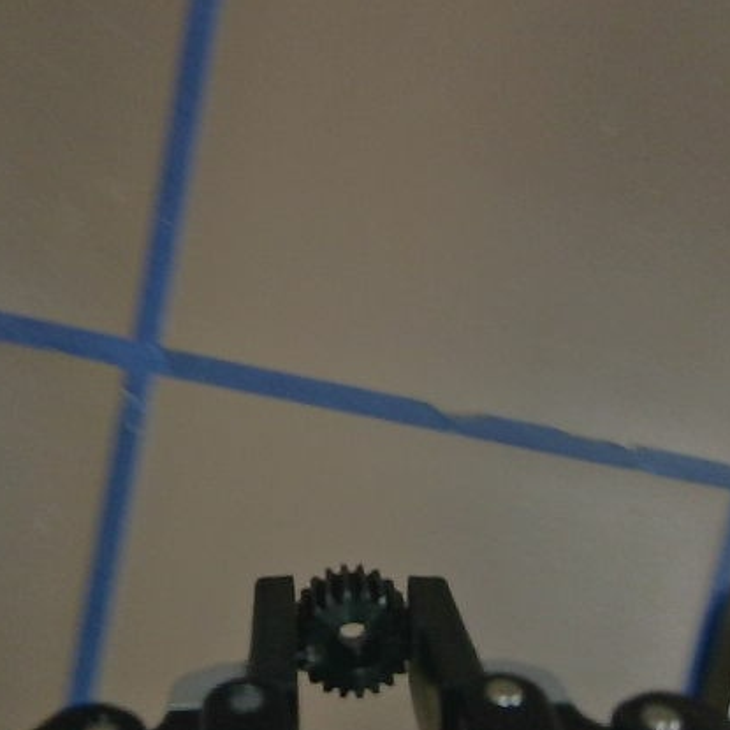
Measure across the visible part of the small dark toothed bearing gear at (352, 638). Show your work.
True size: about 2.1 cm
Opposite edges: (350, 572), (354, 693)
Apparent size = sqrt((354 - 350)^2 + (693 - 572)^2) = 121 px
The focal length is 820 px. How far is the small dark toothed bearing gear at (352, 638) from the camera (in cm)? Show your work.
Distance = focal length * true size / apparent size = 820 * 2.1 / 121 = 14.2 cm
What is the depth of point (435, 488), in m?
0.298
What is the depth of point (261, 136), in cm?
27.6
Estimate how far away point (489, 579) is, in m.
0.305
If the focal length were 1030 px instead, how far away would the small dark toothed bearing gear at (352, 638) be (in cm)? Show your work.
Distance = focal length * true size / apparent size = 1030 * 2.1 / 121 = 17.9 cm
